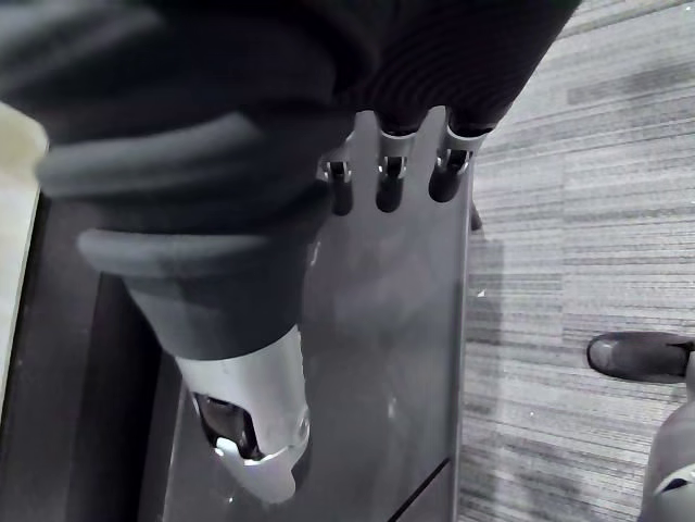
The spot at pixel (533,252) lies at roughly 54.5 cm from the camera.
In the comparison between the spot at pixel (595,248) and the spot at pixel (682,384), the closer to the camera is the spot at pixel (682,384).
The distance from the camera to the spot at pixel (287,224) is 5.4 cm.
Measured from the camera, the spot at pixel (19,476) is 6.8 cm away.
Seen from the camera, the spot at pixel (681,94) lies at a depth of 47.7 cm.
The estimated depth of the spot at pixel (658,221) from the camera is 46.8 cm.
